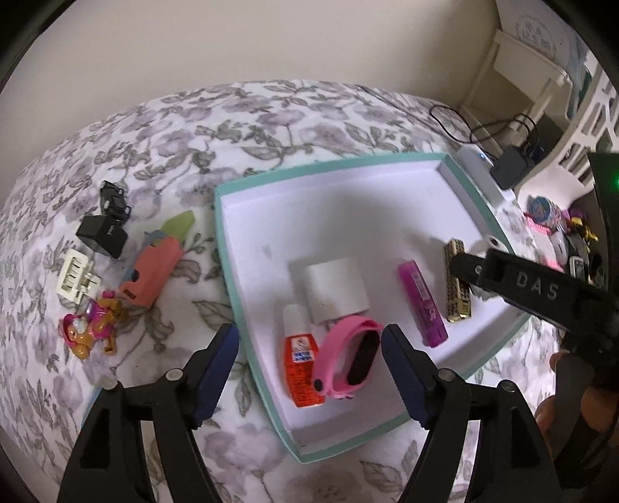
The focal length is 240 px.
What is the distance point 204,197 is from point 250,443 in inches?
9.06

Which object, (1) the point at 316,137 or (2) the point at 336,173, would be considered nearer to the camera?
(2) the point at 336,173

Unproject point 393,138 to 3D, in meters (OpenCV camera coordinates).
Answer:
(0.120, -0.182, 0.289)

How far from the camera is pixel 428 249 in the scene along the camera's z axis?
218 mm

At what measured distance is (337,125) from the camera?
0.950ft

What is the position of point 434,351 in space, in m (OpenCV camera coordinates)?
(0.110, 0.075, 0.178)

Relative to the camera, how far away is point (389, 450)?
141 millimetres

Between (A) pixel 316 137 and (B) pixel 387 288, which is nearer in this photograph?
(B) pixel 387 288

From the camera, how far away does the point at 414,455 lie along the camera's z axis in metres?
0.14

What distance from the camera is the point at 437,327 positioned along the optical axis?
0.17 metres

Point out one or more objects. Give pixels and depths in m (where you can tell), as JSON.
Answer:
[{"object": "small black car", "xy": [114, 197], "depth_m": 0.191}, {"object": "coral toy", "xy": [155, 271], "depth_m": 0.168}, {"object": "pink watch", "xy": [348, 360], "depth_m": 0.168}, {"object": "cream clip", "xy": [76, 277]}, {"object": "white block", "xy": [335, 290], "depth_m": 0.165}, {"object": "orange bottle", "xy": [302, 368], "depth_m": 0.148}]

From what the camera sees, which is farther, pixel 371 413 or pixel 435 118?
pixel 435 118

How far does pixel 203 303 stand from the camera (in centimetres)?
18.1

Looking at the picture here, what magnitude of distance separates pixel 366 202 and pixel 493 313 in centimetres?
18.6

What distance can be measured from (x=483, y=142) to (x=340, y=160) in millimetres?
434

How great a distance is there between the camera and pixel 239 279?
190 millimetres

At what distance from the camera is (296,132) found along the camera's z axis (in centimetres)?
27.4

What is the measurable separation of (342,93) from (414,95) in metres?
0.23
